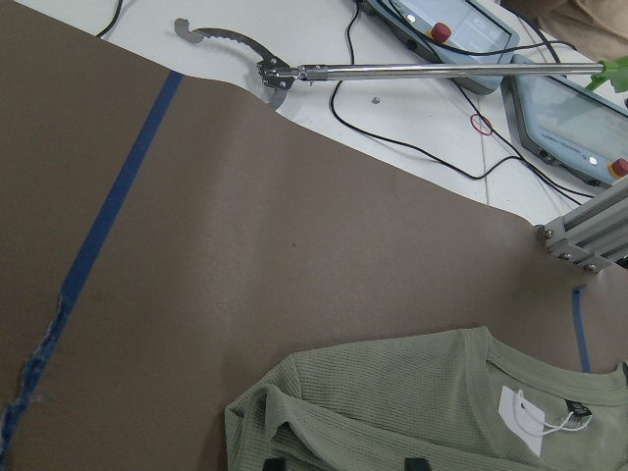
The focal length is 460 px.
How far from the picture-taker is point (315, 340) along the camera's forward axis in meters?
0.30

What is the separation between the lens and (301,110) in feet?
1.81

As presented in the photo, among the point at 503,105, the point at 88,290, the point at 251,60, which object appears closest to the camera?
the point at 88,290

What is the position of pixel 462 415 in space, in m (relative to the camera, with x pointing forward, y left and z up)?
(0.314, -0.102, -0.122)

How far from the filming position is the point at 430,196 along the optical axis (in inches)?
16.18

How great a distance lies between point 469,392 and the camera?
32.5 cm

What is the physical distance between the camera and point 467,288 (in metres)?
0.38

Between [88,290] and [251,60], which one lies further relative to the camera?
[251,60]

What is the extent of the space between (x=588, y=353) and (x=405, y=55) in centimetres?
50.4

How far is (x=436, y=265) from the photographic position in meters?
0.37

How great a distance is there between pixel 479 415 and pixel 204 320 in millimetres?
202

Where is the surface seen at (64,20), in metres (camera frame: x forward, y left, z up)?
(0.468, 0.258, 0.225)

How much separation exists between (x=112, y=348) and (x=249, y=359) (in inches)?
3.01

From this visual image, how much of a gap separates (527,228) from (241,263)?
293mm

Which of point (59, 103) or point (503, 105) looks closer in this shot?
point (59, 103)

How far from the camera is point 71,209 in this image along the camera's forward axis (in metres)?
0.27

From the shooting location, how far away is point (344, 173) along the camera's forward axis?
0.38 meters

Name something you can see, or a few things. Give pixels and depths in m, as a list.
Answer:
- long metal grabber (432,70): 0.626 m
